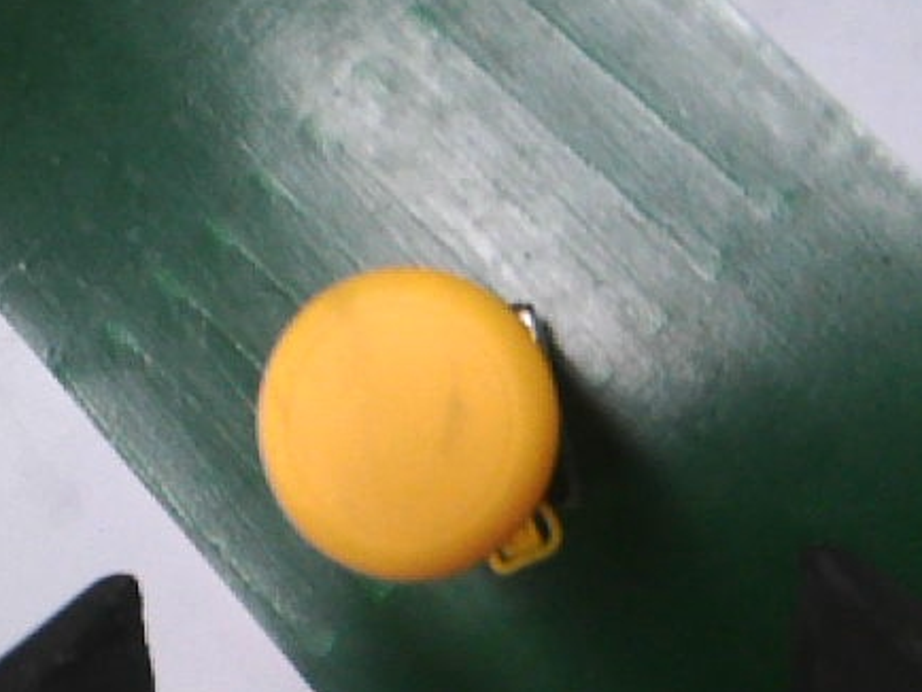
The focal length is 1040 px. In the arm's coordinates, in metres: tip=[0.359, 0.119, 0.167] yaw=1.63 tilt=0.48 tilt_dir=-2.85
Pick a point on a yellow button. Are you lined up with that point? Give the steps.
Yellow button: pixel (408, 393)
Spot straight below the gripper: (536, 571)
Offset right in the picture ~ -0.009 m
Offset up in the picture ~ 0.029 m
Picture right, in the arm's axes = (cos(yaw), sin(yaw)) = (cos(1.63), sin(1.63)) = (-0.059, 0.998)
Picture up, in the arm's axes = (-sin(yaw), cos(yaw)) = (-0.998, -0.059)
Move = offset right * picture right + offset up * picture up = -0.009 * (-0.059, 0.998) + 0.029 * (-0.998, -0.059) = (-0.028, -0.011) m
New position = tip + move = (0.359, 0.119) + (-0.028, -0.011) = (0.331, 0.108) m
Length of the move = sqrt((-0.028)**2 + (-0.011)**2) = 0.030 m
Lined up (within 0.02 m)? 0.030 >= 0.02, so no
